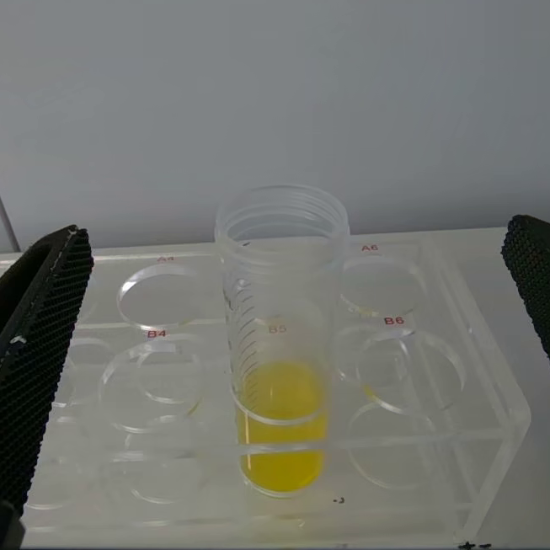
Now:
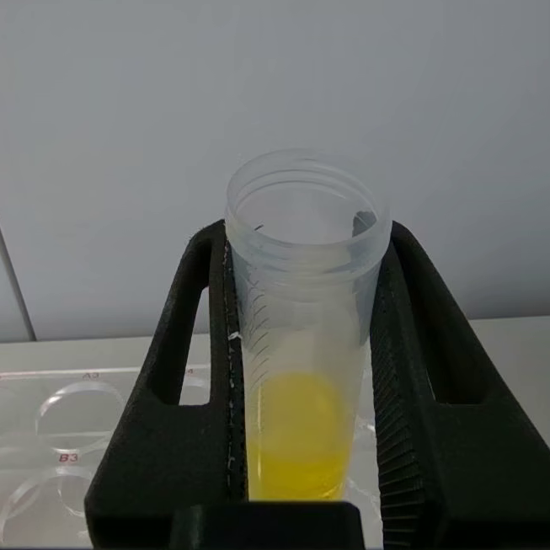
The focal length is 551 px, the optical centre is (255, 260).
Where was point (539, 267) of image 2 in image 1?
[543, 173]
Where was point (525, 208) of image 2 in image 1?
[532, 107]
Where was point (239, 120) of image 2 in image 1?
[225, 4]
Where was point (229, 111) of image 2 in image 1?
out of view
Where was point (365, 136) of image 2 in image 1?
[362, 22]
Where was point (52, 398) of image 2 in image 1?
hidden
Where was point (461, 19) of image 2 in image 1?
out of view
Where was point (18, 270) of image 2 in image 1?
out of view
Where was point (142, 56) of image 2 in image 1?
out of view
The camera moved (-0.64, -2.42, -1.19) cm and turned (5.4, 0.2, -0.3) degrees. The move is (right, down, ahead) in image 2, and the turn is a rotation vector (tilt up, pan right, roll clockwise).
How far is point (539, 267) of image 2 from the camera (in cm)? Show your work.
Match in image 1: (543, 173)
Lens distortion: small
With the camera's turn undone = (543, 173) rotated by (-5.4, -0.2, 0.3) degrees = (538, 227)
Parallax in y = 227 - 267 = -40 px
Pixels from centre = 227 - 260 = -33 px
Depth = (focal length * move down - pixels from centre * move ahead) / parallax = (551 * (-2.42) - (-33) * (-1.19)) / (-40) = (-1333.42 - 39.27) / (-40) = -1372.69 / (-40) = 34.3 cm
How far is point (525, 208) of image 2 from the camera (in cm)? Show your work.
Match in image 1: (532, 107)
Lens distortion: small
With the camera's turn undone = (532, 107) rotated by (-5.4, -0.2, 0.3) degrees = (524, 163)
Parallax in y = 163 - 208 = -45 px
Pixels from centre = 163 - 260 = -97 px
Depth = (focal length * move down - pixels from centre * move ahead) / parallax = (551 * (-2.42) - (-97) * (-1.19)) / (-45) = (-1333.42 - 115.43) / (-45) = -1448.85 / (-45) = 32.2 cm
